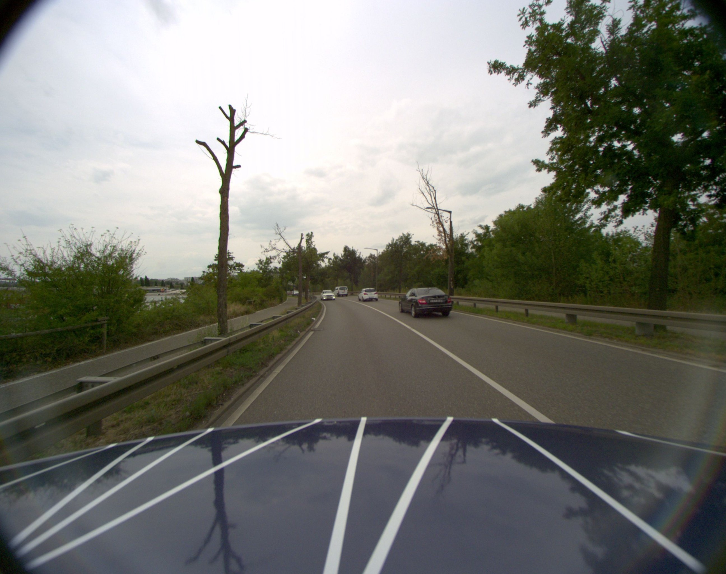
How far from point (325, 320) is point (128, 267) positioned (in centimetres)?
835

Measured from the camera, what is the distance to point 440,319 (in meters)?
10.3

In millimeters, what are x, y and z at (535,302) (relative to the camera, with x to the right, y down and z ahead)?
(11196, 845, 16662)

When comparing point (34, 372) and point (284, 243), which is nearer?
point (34, 372)

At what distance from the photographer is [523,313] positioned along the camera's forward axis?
31.9ft

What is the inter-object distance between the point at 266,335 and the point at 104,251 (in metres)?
4.72

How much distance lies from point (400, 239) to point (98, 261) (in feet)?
90.8

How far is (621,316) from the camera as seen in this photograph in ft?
41.5

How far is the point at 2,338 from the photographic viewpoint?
439 cm

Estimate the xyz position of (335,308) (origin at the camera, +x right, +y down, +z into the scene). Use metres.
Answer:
(-2.51, 1.59, 21.91)

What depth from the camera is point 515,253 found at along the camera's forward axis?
2041cm

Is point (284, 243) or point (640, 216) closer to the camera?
point (640, 216)

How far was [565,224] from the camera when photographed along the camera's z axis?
15.4 m

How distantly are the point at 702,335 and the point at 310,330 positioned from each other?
10219 mm

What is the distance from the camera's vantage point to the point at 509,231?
1761 cm

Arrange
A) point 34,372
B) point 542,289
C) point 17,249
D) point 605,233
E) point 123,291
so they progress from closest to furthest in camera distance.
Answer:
point 34,372 < point 17,249 < point 123,291 < point 605,233 < point 542,289

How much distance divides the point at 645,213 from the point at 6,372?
13720 millimetres

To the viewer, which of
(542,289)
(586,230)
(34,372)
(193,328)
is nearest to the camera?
(34,372)

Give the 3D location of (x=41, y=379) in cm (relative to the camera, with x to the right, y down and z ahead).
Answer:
(-568, 157, 448)

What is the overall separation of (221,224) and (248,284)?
18.8 m

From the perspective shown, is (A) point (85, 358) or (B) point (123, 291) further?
(B) point (123, 291)

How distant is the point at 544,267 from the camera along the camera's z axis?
15669 millimetres

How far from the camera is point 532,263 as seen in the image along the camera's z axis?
16214 mm
